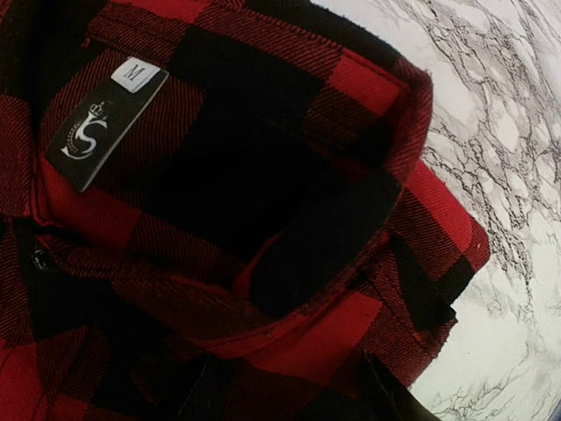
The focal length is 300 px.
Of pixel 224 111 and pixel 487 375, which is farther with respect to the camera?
pixel 487 375

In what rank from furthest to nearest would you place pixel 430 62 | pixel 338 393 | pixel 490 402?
pixel 490 402, pixel 430 62, pixel 338 393

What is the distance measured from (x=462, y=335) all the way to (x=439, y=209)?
83mm

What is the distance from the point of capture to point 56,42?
7.1cm

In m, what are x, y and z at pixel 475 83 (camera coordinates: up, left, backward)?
(0.070, -0.100, -0.123)

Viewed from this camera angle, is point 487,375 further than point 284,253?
Yes

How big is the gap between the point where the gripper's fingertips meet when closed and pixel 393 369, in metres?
0.04

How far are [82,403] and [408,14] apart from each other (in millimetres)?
220

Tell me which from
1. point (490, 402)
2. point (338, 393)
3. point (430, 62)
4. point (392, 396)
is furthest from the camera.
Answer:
point (490, 402)

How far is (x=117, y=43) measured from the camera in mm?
73

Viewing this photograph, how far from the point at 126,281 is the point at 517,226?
0.613 feet

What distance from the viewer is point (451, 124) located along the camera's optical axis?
0.397 feet

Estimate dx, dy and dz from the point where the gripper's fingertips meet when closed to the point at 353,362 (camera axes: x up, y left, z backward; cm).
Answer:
(0.2, -2.3, -0.1)

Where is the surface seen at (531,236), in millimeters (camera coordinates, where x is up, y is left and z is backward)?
(-12, -149, -137)

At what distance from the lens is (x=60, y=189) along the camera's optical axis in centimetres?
7.7

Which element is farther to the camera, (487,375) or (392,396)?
(487,375)

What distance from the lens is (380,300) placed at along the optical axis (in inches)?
3.68

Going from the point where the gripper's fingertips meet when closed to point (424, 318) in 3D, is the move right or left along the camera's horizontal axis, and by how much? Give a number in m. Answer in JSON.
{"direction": "right", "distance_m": 0.049}

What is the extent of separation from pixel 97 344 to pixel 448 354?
15.9cm

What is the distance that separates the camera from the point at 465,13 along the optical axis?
0.12 meters

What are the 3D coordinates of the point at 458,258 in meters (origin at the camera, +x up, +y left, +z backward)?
(-0.016, -0.065, -0.099)

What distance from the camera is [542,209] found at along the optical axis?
13.8cm

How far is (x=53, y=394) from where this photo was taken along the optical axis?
0.234ft

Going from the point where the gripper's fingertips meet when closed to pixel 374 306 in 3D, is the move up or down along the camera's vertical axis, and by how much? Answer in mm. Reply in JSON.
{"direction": "up", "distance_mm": 23}

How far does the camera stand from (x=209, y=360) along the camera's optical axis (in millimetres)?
85

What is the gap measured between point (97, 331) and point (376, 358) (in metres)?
0.09

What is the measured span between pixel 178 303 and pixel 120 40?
8.4 centimetres
